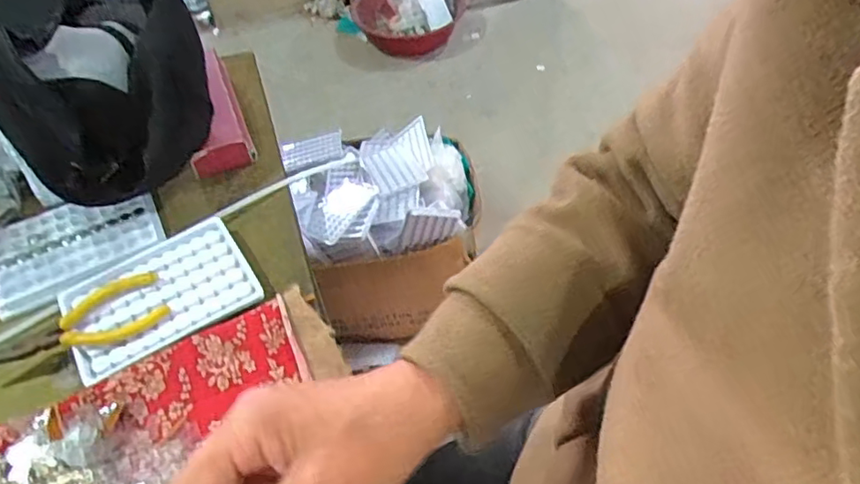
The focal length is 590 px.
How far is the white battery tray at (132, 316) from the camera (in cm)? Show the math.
Edge pixels: (61, 342), (242, 251)
Real span ≈ 15.1 cm
Apparent span = √((242 - 61)² + (342 - 251)²) = 203 px
Depth = focal length × real span / apparent span = 590 × 15.1 / 203 = 43.9 cm
